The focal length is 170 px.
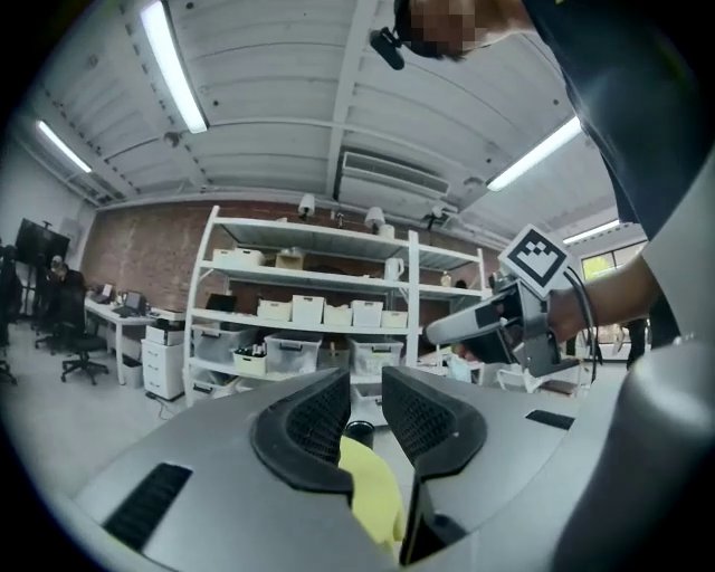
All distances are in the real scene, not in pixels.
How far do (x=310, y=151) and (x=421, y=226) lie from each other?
183.7 centimetres

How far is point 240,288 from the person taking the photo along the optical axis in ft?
5.81

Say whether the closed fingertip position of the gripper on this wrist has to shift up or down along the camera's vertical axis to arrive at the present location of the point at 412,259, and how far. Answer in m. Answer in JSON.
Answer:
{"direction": "up", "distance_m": 0.303}

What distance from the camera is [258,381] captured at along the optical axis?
3.982ft

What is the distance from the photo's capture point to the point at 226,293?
5.462 feet

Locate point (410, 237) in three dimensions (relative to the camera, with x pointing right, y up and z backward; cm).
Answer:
(47.3, 49.0, -168.4)

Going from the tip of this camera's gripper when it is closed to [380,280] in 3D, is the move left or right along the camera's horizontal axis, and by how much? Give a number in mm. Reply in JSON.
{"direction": "right", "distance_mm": 134}

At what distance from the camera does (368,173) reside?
163.9 centimetres

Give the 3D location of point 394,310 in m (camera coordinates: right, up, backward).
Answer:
(0.387, -0.325, -2.135)

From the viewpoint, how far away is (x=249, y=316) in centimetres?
125.2

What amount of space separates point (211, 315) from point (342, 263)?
4.976ft

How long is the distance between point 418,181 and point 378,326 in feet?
5.58

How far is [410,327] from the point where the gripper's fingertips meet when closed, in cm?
150.9

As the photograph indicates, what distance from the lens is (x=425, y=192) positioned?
193.9 cm

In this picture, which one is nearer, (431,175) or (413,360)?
(413,360)

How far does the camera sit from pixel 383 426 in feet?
4.66

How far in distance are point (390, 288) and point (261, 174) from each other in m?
2.37

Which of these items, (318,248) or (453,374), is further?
(318,248)

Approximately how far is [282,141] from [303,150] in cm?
26.9

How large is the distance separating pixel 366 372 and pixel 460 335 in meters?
1.42

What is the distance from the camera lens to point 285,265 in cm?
141.7

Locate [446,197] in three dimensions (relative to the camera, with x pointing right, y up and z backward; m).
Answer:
(1.240, 1.336, -2.270)

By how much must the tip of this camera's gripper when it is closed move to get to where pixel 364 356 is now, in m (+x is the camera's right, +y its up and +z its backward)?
(-0.008, -0.568, -1.278)

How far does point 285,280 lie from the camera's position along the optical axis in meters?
1.73

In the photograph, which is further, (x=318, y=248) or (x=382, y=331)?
(x=318, y=248)
